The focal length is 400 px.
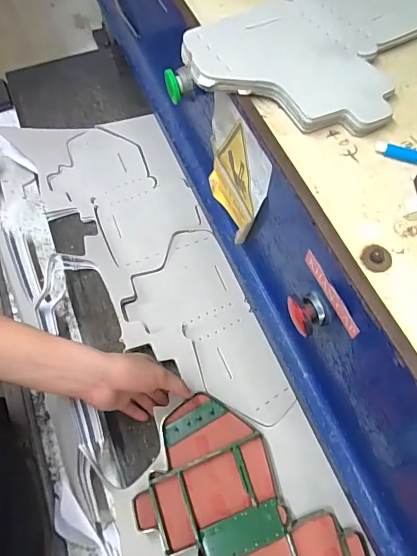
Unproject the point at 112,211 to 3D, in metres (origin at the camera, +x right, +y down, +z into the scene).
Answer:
(-0.163, -0.112, 0.687)

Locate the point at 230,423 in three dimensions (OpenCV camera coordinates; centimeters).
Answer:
(2.9, 18.7, 50.2)

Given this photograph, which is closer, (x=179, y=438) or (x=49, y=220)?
(x=179, y=438)

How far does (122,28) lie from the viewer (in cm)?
68.9

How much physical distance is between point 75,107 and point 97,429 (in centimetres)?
62.8

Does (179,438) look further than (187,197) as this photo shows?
No

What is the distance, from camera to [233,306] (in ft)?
1.98

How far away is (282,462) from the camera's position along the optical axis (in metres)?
0.50

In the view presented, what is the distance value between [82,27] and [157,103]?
2234 millimetres

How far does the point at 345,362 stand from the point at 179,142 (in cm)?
41.6

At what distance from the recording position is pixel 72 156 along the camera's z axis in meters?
0.73

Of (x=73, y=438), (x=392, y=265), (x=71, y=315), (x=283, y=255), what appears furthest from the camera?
(x=71, y=315)

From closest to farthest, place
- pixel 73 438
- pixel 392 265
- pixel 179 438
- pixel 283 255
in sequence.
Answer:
pixel 392 265, pixel 283 255, pixel 179 438, pixel 73 438

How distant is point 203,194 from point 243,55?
0.620 feet

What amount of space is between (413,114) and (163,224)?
1.336ft

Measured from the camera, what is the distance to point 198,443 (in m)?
0.49

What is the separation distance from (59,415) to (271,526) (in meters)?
0.32

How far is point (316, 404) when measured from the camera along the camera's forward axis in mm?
435

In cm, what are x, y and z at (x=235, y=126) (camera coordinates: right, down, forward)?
(2.8, -15.3, 40.2)

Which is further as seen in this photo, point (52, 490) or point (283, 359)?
point (52, 490)

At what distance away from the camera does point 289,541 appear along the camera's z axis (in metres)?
0.44

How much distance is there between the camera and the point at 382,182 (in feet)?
1.12

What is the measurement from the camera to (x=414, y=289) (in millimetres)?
292
